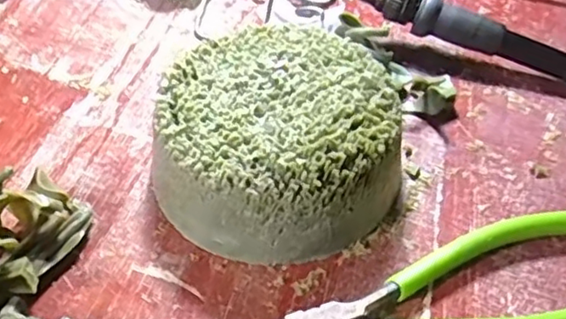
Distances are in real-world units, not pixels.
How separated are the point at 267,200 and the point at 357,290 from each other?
0.179 feet

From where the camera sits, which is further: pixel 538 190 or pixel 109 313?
pixel 538 190

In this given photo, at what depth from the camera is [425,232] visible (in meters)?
0.273

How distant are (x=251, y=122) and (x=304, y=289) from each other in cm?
7.0

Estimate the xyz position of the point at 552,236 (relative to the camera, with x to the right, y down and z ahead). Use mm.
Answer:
(115, 33, 271)

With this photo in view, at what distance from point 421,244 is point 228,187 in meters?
0.089

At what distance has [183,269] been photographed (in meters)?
0.257

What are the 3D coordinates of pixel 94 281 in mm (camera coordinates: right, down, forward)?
(-77, 50, 252)

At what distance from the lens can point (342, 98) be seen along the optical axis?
0.261 metres

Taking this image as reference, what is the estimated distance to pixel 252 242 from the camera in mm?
250

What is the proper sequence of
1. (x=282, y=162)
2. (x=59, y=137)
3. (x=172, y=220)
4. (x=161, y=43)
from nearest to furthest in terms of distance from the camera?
(x=282, y=162)
(x=172, y=220)
(x=59, y=137)
(x=161, y=43)

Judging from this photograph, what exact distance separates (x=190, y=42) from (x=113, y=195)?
112 mm

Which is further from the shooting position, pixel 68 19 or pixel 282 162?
pixel 68 19

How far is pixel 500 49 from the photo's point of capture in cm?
33.4

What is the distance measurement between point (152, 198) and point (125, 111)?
0.060 m

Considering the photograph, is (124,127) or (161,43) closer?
(124,127)

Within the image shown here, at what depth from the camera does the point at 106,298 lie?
24.7 centimetres

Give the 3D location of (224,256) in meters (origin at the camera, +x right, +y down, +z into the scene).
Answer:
(-0.024, 0.040, 0.258)

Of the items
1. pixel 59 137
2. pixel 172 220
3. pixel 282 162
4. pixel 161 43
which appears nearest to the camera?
pixel 282 162

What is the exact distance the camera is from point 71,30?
35.9 cm

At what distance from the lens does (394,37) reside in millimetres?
364

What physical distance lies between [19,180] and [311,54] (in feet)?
0.472

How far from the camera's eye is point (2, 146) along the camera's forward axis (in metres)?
0.299
